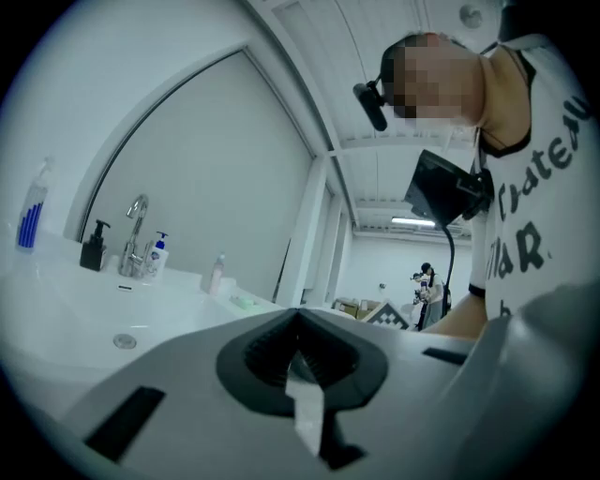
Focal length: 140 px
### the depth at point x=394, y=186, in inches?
95 in

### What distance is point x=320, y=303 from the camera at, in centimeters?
227 cm

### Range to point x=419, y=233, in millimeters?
3294 mm

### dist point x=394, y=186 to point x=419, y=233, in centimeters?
195 cm

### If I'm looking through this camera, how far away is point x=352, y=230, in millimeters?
4118 mm

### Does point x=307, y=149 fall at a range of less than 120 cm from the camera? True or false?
False

